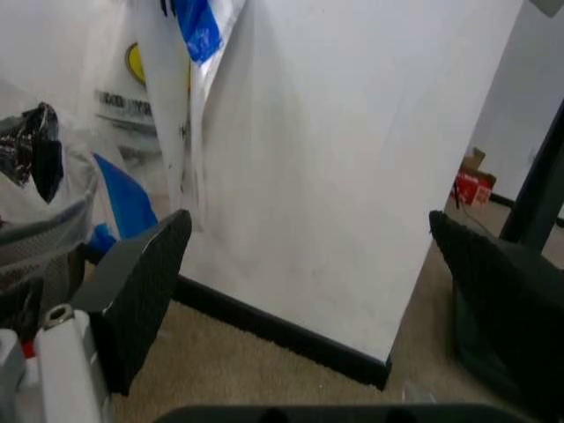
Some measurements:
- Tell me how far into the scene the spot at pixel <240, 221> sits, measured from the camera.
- 55.5 cm
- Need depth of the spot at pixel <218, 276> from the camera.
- 59.7 cm
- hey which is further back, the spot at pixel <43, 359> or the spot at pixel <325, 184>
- the spot at pixel <325, 184>
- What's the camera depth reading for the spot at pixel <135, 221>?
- 33.3 cm
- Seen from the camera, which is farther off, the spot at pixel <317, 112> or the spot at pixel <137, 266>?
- the spot at pixel <317, 112>
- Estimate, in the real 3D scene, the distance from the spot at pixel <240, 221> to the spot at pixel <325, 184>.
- 17.2 cm
